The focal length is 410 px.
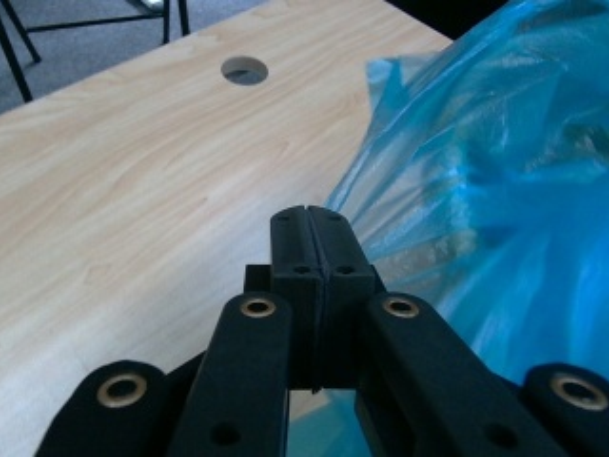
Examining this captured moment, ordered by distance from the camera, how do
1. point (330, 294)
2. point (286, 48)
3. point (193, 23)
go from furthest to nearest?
point (193, 23)
point (286, 48)
point (330, 294)

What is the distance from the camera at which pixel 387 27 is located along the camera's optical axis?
1.714ft

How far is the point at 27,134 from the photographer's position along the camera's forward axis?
1.112ft

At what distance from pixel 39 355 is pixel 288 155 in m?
0.248

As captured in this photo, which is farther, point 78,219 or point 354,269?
point 78,219

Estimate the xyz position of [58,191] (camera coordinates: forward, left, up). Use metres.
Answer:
(0.314, 0.198, 0.030)

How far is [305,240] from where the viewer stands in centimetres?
9.7

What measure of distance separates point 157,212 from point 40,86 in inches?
47.31

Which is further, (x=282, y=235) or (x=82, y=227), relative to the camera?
(x=82, y=227)

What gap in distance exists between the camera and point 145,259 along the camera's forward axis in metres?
0.294

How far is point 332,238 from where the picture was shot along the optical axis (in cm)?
9.8

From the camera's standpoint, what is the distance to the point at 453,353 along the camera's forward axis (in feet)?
0.208

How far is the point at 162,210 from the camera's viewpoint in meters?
0.320

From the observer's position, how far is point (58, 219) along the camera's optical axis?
0.983 ft

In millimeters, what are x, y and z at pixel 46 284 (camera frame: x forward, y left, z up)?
(271, 179, -39)

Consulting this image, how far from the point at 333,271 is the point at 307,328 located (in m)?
0.013

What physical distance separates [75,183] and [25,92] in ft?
2.823
